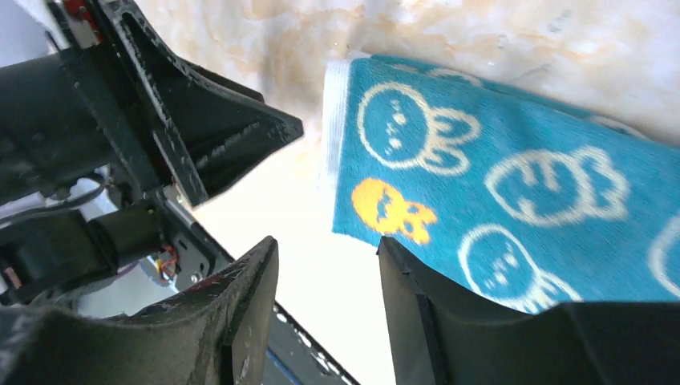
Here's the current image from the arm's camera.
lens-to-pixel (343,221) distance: 0.252 meters
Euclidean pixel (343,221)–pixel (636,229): 0.163 meters
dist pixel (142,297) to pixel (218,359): 0.537 meters
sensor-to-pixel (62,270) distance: 0.306 meters
